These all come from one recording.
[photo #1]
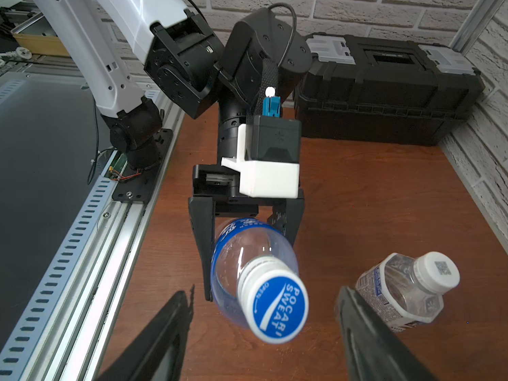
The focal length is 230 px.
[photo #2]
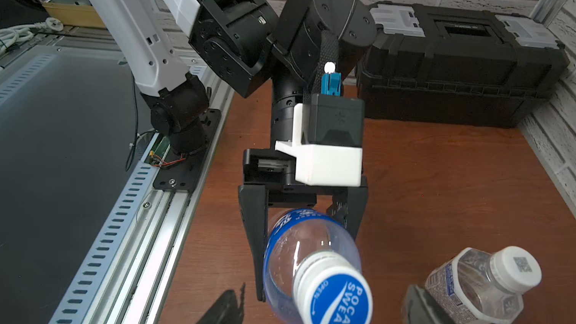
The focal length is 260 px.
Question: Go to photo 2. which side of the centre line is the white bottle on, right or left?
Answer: Right.

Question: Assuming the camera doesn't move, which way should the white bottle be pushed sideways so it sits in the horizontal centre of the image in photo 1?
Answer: Left.

